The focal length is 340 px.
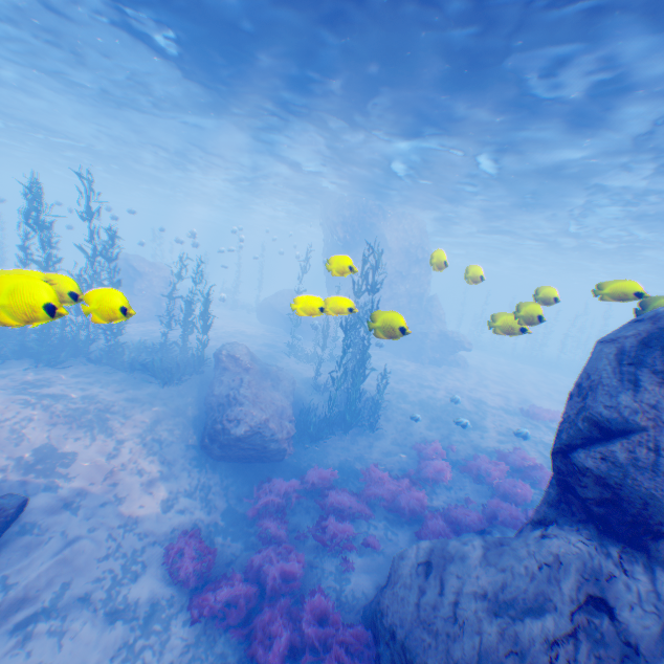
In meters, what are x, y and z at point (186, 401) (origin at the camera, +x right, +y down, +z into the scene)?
(-6.02, 2.89, 13.90)

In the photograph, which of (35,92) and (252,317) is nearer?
(35,92)

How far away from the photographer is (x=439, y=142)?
1548cm

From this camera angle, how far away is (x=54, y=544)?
25.4ft

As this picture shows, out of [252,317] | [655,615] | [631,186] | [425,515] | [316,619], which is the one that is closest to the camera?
[655,615]

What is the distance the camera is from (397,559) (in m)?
7.15

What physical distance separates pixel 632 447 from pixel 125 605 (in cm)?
1027

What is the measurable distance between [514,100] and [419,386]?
15.4 meters

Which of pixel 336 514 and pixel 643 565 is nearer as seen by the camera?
pixel 643 565

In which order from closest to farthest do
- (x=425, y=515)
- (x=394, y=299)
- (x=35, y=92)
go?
(x=425, y=515)
(x=35, y=92)
(x=394, y=299)

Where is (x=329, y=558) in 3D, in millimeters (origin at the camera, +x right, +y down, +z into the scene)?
(-78, 6592, 9721)

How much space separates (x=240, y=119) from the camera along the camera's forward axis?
56.1ft

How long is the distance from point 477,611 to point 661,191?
20683 mm

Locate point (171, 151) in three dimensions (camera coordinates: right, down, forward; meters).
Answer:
(-12.09, -13.58, 25.23)

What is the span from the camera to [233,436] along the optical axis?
11917mm

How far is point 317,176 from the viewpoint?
24.6m

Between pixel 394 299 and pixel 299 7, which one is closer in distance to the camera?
pixel 299 7

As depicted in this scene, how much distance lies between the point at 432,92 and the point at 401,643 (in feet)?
49.8

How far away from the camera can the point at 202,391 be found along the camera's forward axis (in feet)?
49.3

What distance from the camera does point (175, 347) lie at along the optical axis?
18543mm

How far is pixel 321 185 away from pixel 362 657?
27.4m

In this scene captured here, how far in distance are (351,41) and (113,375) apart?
1519cm

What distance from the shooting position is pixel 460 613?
538 centimetres
